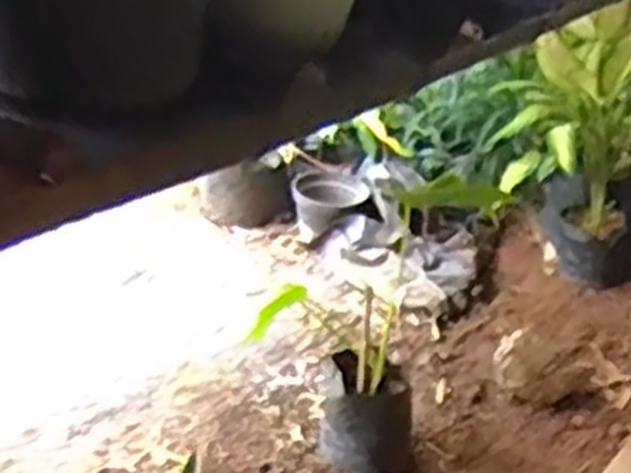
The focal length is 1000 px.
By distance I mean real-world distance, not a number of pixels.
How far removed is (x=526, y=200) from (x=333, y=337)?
2.462 ft

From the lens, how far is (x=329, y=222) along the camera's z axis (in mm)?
2233

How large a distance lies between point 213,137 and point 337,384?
2.834ft

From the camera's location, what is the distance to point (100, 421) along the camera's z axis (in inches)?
65.82

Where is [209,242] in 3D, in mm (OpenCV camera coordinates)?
(-232, 20, 2268)

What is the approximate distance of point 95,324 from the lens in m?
2.091

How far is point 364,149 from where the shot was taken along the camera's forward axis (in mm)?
2319

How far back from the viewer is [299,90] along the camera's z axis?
2.812ft

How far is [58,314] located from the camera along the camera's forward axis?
80.33 inches

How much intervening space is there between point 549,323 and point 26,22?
58.39 inches

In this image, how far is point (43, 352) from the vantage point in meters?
2.007

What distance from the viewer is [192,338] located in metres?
2.116

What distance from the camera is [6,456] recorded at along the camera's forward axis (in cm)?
160.1

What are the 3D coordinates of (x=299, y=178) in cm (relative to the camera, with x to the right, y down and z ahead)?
(-3.3, -12.3, 228.5)

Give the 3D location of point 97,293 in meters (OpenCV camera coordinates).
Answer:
(-0.445, 0.124, 2.090)
